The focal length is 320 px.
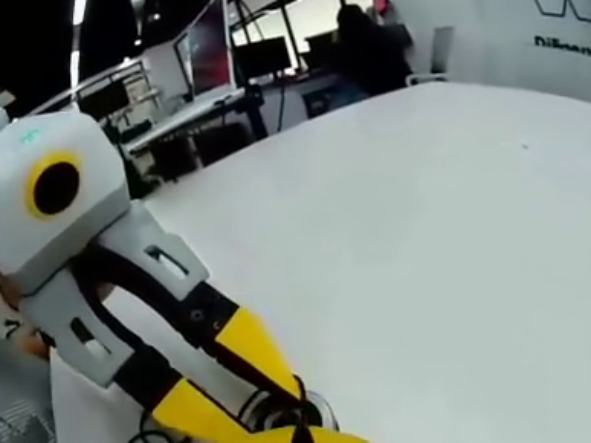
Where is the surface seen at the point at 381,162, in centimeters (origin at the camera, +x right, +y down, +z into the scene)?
(10.4, -7.4, 38.6)

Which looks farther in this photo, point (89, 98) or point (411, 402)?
point (89, 98)

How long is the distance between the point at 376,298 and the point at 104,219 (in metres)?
0.163

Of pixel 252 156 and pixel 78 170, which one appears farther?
pixel 252 156

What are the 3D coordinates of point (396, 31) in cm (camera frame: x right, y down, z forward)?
(68.3, -136.4, 191.6)

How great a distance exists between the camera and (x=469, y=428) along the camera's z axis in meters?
0.108

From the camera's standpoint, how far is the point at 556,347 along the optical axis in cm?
12.3

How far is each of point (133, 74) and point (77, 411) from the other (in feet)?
16.924

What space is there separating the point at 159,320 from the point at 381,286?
0.565 ft

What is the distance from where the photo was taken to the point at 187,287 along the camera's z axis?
0.450 ft

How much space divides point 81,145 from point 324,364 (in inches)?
6.33

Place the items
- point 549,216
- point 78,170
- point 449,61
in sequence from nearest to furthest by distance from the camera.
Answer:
point 78,170
point 549,216
point 449,61

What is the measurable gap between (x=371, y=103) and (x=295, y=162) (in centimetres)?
38.1

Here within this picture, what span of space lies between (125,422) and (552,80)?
1.978 meters

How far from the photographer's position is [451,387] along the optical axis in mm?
129

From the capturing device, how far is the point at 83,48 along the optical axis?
321.9 centimetres

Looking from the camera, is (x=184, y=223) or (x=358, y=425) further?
(x=184, y=223)

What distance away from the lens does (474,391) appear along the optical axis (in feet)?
0.403

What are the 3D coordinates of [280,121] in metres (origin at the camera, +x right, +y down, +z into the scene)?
(-0.092, -0.604, 1.880)

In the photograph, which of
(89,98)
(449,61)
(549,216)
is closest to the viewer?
(549,216)

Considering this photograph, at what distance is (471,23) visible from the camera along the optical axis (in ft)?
4.823

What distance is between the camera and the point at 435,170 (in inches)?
13.19

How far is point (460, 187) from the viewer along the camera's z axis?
0.292 m
